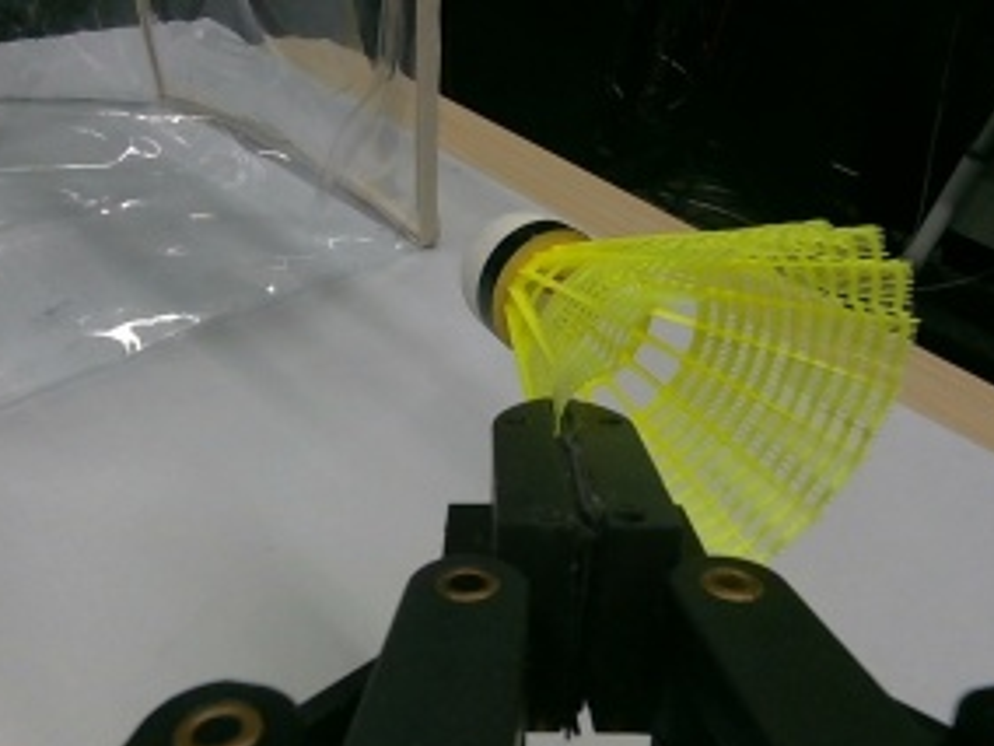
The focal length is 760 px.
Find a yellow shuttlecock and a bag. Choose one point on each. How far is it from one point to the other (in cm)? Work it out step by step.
Yellow shuttlecock: at (733, 334), depth ≈ 12.2 cm
Bag: at (64, 176), depth ≈ 35.1 cm
Offset across the image ≈ 25.7 cm
Depth offset = 35.1 - 12.2 = 22.9 cm
Total distance = sqrt(offset across the image^2 + depth offset^2) = sqrt(25.7^2 + 22.9^2) = 34.4 cm
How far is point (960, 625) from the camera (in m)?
0.239
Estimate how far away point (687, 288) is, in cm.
11.7
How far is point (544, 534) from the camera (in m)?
0.077
